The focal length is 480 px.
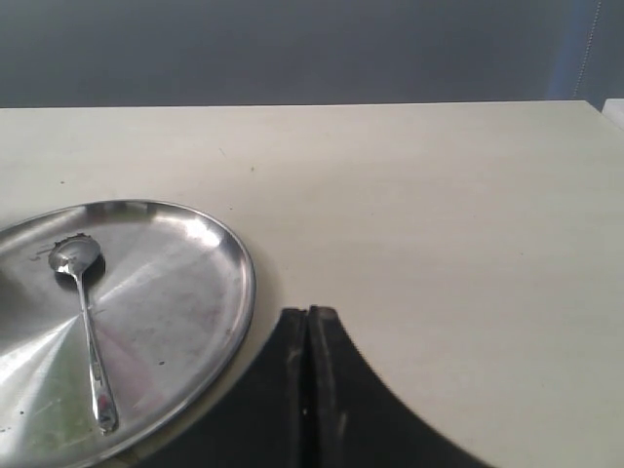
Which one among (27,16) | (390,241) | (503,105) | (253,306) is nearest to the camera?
(253,306)

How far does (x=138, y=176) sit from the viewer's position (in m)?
0.511

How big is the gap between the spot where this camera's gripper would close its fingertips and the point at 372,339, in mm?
223

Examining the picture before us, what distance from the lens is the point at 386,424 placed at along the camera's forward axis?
0.069m

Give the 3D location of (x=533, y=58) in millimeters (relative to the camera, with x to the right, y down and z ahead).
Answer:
(368, -259, 801)

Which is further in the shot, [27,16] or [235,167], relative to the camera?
[27,16]

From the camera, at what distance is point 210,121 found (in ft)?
2.025

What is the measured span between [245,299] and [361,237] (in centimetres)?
12.3

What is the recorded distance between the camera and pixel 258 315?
0.352m

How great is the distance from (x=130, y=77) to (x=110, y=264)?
1.767 feet

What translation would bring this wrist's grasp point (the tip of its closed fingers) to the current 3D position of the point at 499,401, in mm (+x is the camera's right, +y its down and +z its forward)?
(115, 81, 173)

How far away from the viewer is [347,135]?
578 millimetres

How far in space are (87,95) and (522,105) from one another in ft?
2.311

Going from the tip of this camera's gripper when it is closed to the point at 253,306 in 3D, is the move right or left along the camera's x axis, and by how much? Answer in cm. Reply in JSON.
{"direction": "left", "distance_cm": 4.0}

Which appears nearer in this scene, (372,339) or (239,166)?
(372,339)

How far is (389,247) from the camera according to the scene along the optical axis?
1.343 ft

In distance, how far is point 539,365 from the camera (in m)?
0.313

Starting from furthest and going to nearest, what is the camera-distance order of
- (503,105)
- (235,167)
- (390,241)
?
(503,105), (235,167), (390,241)

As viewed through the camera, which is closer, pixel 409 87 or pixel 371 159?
pixel 371 159

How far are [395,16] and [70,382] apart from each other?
696 mm

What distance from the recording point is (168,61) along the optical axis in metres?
0.819

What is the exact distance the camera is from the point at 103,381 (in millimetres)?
309

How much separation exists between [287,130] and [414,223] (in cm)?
22.9

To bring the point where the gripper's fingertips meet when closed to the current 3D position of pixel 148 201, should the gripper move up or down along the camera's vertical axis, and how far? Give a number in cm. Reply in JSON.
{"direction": "up", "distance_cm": 4.4}

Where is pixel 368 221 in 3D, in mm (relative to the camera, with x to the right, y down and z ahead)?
(52, 6, 439)

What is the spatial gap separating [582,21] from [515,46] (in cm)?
10.3

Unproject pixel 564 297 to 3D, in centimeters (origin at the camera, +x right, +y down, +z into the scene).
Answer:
(18.8, 6.1, 35.9)
